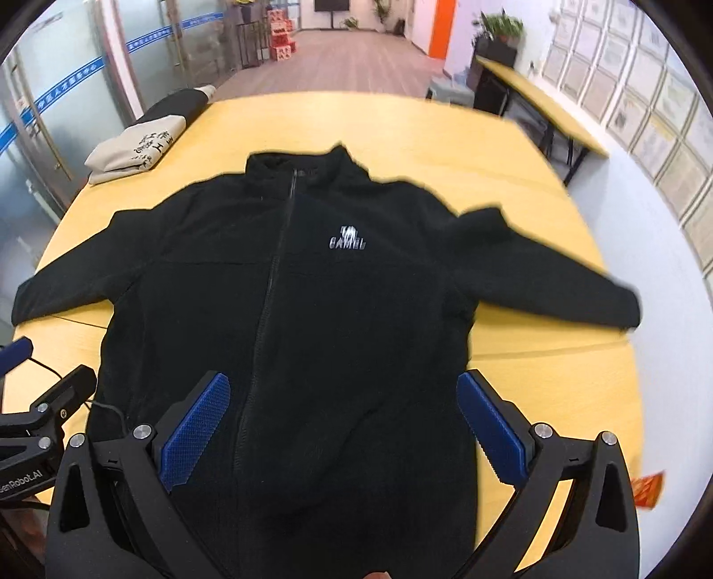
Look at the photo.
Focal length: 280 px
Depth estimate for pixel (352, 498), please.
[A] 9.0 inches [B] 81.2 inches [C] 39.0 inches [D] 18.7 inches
[A] 9.0 inches
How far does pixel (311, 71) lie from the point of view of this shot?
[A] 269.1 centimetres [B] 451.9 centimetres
[A] 269.1 centimetres
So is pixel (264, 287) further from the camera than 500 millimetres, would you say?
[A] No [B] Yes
[A] No
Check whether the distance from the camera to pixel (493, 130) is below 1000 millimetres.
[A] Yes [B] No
[A] Yes
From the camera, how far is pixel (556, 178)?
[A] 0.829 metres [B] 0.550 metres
[B] 0.550 metres
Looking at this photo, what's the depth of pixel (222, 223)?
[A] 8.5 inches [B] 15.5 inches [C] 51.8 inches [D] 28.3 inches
[B] 15.5 inches
